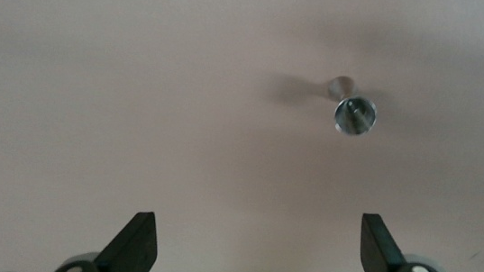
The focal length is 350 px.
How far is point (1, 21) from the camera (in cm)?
47.1
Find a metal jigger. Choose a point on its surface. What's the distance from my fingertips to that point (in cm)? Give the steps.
Where the fingertips would meet: pixel (258, 234), depth ≈ 16.4 cm
Metal jigger: pixel (354, 115), depth ≈ 39.9 cm
Ahead = object depth - fingertip depth = 39.9 - 16.4 = 23.5 cm
Right of the fingertips ≈ 9.5 cm
Down from the fingertips ≈ -4.7 cm
Total distance = sqrt(ahead^2 + right^2 + down^2) = sqrt(23.5^2 + 9.5^2 + (-4.7)^2) = 25.8 cm
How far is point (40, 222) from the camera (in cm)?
57.1
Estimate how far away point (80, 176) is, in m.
0.545
